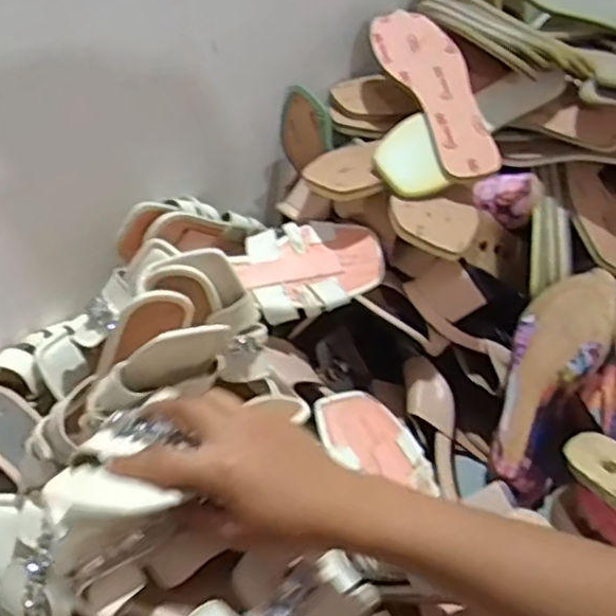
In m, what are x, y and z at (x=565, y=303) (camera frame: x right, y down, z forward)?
(0.240, -0.005, 0.631)

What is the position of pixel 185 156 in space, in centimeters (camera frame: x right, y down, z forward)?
(-12.4, -15.5, 68.8)

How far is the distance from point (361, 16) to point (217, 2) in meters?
0.240

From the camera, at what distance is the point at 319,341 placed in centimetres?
76.1

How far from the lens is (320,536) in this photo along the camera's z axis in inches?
15.46

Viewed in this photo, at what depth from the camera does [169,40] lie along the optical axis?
59.1 cm

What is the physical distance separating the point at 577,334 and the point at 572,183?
0.707 feet

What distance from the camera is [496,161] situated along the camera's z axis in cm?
65.1

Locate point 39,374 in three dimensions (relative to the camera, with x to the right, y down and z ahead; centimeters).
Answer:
(-25.0, 6.0, 65.5)

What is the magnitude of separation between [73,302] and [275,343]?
20.1 centimetres

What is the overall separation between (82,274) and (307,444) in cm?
33.9

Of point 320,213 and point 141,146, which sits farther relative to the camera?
point 320,213

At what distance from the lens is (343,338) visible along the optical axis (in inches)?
29.91

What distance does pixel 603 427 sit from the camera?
0.649 m

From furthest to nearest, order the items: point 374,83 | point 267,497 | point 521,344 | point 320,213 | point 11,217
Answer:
point 374,83, point 320,213, point 521,344, point 11,217, point 267,497

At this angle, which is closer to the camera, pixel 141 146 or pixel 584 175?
pixel 141 146

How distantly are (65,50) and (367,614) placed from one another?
0.463 m

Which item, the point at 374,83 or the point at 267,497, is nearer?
the point at 267,497

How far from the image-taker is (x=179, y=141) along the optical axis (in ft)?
2.198

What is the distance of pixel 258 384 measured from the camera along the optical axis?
2.006 feet

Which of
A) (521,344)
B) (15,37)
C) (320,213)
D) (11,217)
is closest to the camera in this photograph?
(15,37)

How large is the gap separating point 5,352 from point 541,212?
21.99 inches

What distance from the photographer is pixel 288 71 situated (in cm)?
74.1
